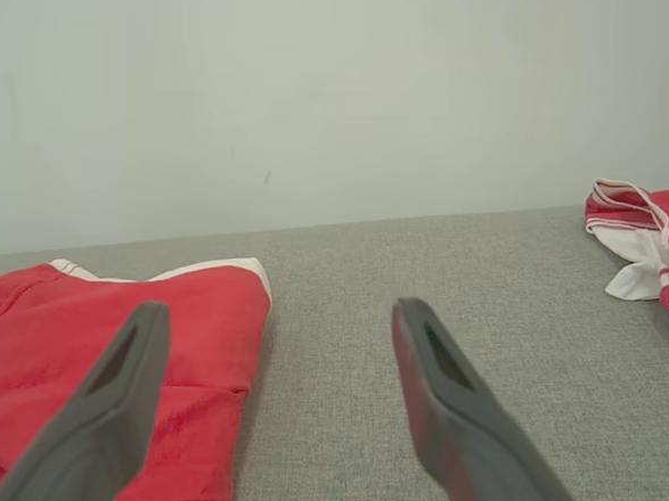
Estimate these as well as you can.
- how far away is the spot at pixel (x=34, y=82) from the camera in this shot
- About 60.9 centimeters from the camera.
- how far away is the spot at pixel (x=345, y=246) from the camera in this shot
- About 42.9 centimeters from the camera.
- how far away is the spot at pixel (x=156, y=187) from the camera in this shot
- About 65.1 centimeters from the camera.
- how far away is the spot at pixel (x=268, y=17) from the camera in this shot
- About 57.0 centimeters from the camera.
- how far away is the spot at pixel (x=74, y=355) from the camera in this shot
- About 25.1 centimeters from the camera.
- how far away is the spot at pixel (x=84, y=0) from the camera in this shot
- About 57.2 centimeters from the camera.
